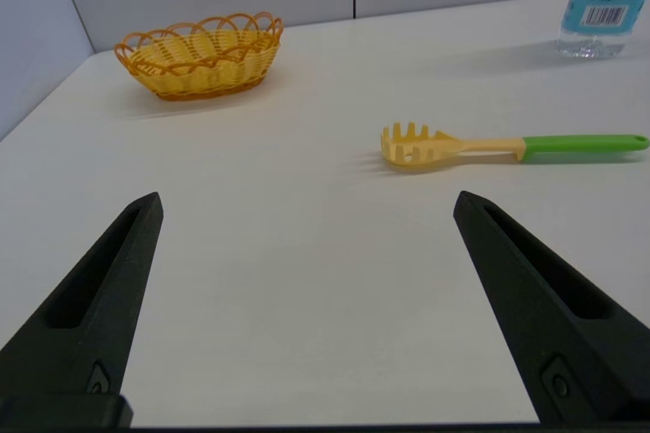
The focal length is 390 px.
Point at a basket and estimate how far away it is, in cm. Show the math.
Location: (221, 59)
Edges: (129, 72), (279, 44)
Apparent size = √((279 − 129)² + (72 − 44)²) = 153 px
Physical size ≈ 15.8 cm
Depth = focal length × physical size / apparent size = 390 × 15.8 / 153 = 40.3 cm
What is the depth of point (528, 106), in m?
0.333
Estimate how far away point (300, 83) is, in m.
0.422
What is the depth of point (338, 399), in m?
0.171
